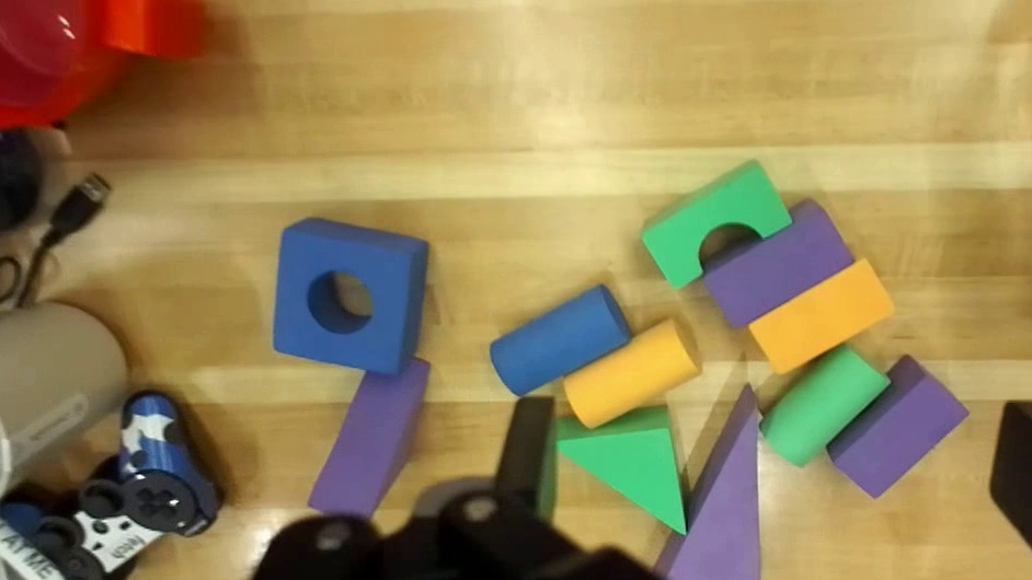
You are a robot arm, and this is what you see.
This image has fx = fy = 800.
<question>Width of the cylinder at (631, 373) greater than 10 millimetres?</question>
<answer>Yes.</answer>
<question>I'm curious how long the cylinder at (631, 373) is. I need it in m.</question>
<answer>Approx. 0.079 metres.</answer>
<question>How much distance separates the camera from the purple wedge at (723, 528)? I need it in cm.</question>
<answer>Approx. 50.0 centimetres.</answer>
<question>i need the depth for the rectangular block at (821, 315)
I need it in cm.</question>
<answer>Approx. 44.6 centimetres.</answer>
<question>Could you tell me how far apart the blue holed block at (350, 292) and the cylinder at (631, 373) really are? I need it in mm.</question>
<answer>Approx. 181 millimetres.</answer>
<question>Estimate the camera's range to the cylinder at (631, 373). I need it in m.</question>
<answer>Approx. 0.459 metres.</answer>
